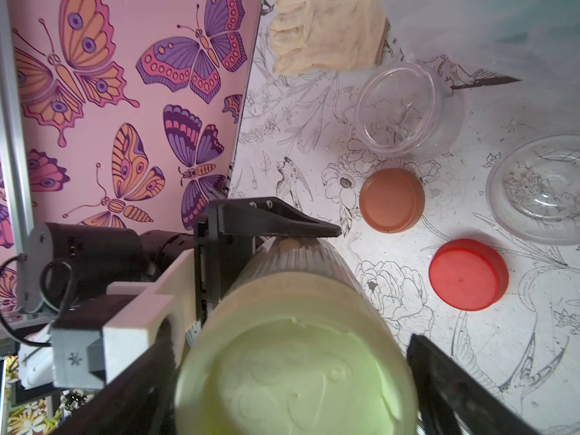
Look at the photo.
<question>What left/right and up/down correction puts the emptied jar dead ahead of the jaws in cm? No need to be exact. Digits only. Count left and up as positive.</question>
<answer>-11, 6</answer>
<question>How far left/right must the TCP travel to sit in line with the brown lid seen at (391, 197) in cm? No need to be exact. Digits only. Use signs: + is left.</question>
<answer>-13</answer>
<question>The red lid seen at (468, 272), left of the hand or right of it?</question>
<answer>right</answer>
<question>Going 27cm along the direction the fingers point: short of the red lid seen at (468, 272) still? Reply YES or NO.</question>
<answer>NO</answer>
<question>How far must you still advance to be level with the brown lid seen at (391, 197) in cm? No need to be exact. Digits only.</question>
<answer>24</answer>
